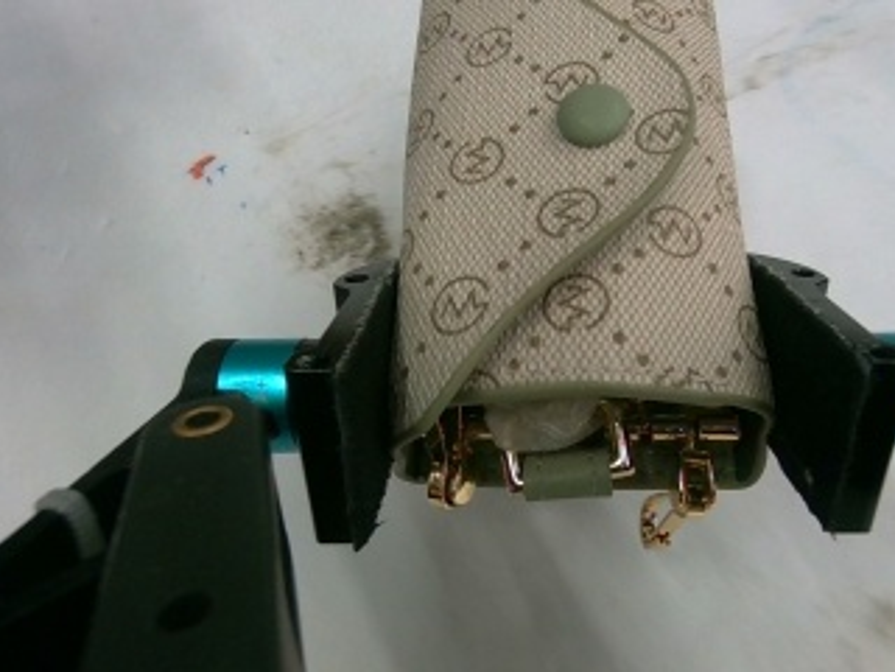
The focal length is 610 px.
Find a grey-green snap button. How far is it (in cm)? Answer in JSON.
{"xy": [597, 113], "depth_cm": 9.0}
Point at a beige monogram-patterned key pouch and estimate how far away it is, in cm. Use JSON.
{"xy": [569, 211], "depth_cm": 8.7}
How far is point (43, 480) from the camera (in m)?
0.131
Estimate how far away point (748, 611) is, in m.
0.116
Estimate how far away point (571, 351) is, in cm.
8.1
